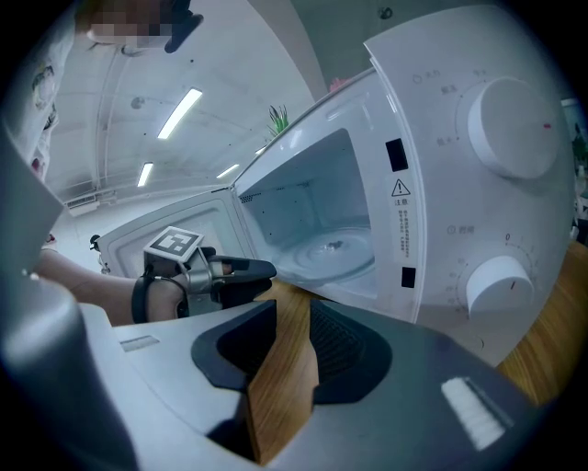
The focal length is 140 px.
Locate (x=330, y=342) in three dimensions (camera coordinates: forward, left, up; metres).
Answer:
(0.072, -0.023, -0.069)

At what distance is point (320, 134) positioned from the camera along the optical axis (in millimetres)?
115

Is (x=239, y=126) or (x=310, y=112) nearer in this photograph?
(x=310, y=112)

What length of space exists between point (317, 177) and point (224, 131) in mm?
3917

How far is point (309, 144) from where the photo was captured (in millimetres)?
129

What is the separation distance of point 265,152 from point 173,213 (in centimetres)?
23.9

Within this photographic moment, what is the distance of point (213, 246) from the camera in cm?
30.0

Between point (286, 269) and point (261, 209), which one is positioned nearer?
point (286, 269)

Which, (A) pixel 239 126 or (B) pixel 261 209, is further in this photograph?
(A) pixel 239 126

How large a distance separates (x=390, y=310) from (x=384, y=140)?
0.542 feet

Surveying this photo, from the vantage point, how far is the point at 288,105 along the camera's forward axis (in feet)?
8.295

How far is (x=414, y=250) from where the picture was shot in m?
0.091

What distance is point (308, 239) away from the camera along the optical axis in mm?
426

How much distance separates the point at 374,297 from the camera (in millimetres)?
137

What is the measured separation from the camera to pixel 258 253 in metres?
0.349

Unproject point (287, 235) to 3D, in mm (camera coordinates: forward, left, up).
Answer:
(433, 21, -7)

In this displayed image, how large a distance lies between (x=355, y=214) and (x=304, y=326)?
337 mm

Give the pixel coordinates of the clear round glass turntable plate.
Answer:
[326,256]
